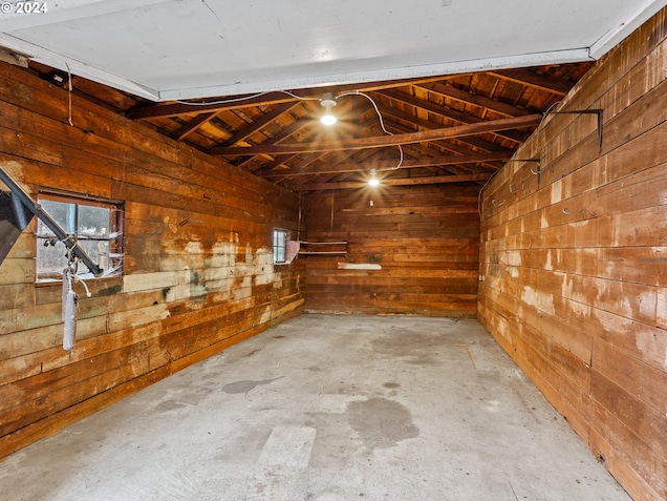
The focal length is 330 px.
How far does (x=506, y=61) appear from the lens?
1787 millimetres

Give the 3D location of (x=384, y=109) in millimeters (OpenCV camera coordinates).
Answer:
(658, -1815, 4265)

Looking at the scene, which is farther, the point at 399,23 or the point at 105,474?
the point at 105,474

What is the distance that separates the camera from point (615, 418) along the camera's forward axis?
74.6 inches

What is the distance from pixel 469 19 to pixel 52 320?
3124mm

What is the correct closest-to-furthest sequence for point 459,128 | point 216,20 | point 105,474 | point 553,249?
1. point 216,20
2. point 105,474
3. point 553,249
4. point 459,128

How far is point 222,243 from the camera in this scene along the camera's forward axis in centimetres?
430

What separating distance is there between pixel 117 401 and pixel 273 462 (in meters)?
1.67

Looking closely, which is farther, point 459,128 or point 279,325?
point 279,325

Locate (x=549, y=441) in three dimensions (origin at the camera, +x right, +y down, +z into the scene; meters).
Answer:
(1.47, 1.30, 2.24)

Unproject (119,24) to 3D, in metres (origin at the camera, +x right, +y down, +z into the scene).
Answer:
(-0.93, -0.98, 1.43)

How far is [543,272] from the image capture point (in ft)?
9.88

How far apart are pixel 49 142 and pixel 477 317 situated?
6425 millimetres

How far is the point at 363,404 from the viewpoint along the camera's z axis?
9.03 feet

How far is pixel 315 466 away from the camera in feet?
6.44

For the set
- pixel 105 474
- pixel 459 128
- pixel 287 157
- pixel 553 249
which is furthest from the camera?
pixel 287 157

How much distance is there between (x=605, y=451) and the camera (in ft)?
6.48

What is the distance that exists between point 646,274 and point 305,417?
2.32 m

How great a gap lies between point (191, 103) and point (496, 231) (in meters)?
4.34

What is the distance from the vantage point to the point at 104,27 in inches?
57.2

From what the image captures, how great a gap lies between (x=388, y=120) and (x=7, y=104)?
3.96 m

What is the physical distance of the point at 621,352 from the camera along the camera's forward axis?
185 centimetres
